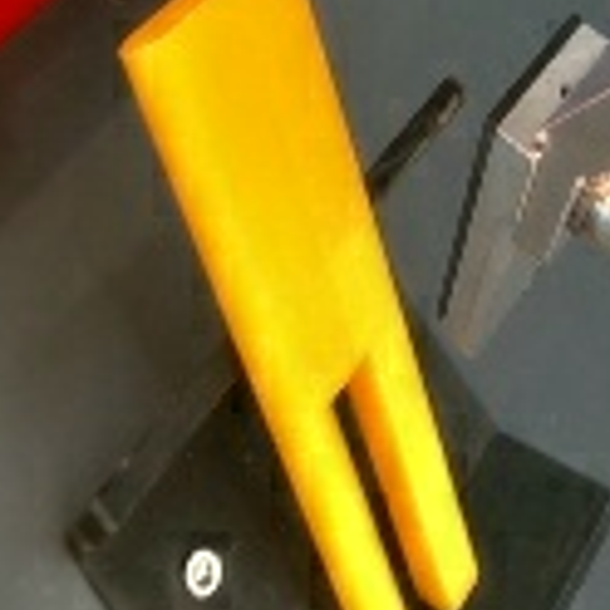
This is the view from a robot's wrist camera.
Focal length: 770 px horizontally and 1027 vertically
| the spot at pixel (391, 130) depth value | 0.280 meters. |
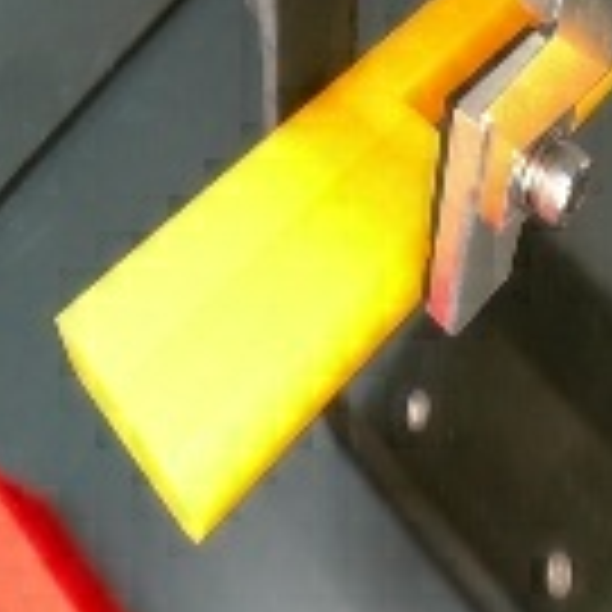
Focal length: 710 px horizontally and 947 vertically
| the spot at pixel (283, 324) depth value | 0.131 meters. |
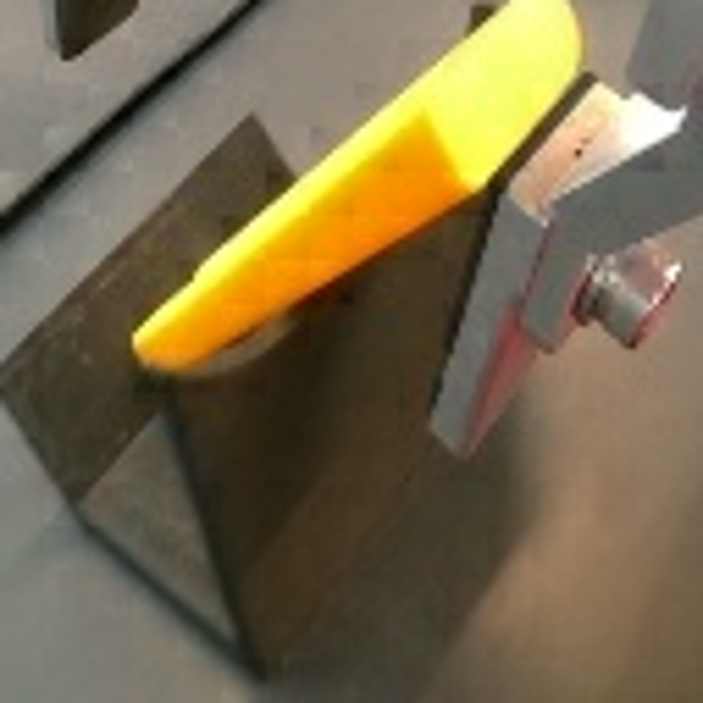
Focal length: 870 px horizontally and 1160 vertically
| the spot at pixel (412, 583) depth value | 0.222 meters. |
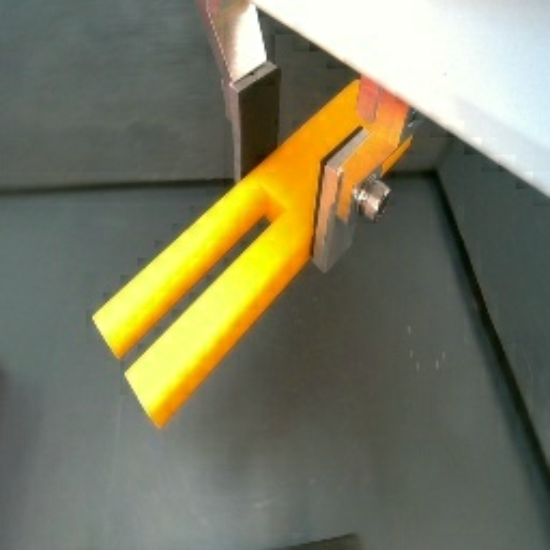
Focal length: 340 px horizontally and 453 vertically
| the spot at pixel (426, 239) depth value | 0.271 meters. |
